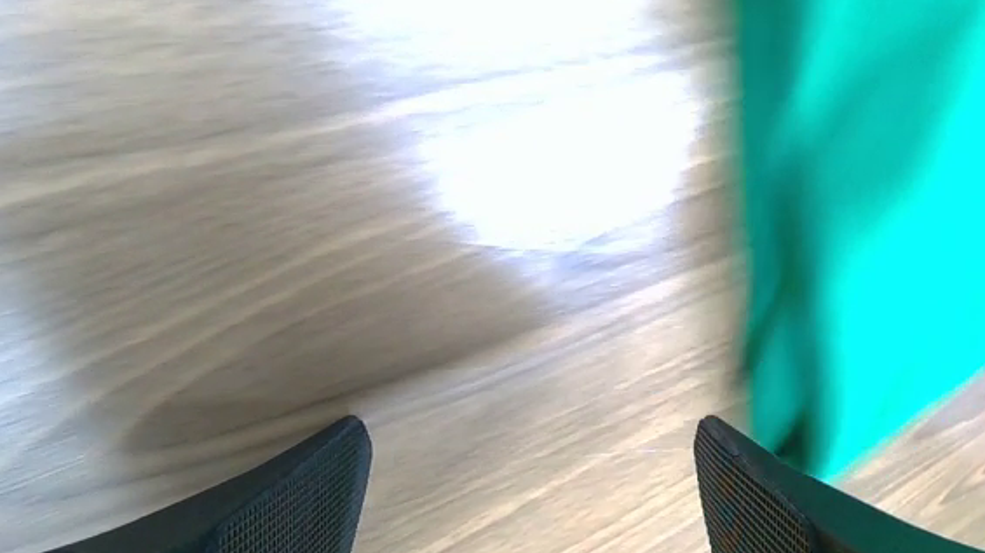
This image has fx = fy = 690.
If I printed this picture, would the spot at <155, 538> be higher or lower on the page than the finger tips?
The spot at <155, 538> is lower in the picture.

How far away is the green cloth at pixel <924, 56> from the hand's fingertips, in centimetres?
My estimate: 16 cm.

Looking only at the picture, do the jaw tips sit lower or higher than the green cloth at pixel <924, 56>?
In the picture, the jaw tips appear lower than the green cloth at pixel <924, 56>.

